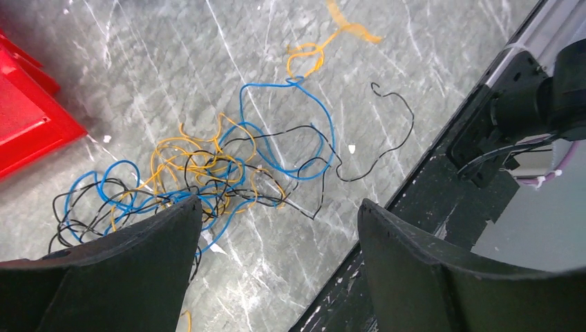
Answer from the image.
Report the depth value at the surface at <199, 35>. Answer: 299 millimetres
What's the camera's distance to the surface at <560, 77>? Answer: 285 millimetres
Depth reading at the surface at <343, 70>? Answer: 338 millimetres
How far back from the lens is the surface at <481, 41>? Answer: 395 millimetres
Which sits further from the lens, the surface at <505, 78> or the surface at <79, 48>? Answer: The surface at <505, 78>
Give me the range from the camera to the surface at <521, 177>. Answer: 391 millimetres
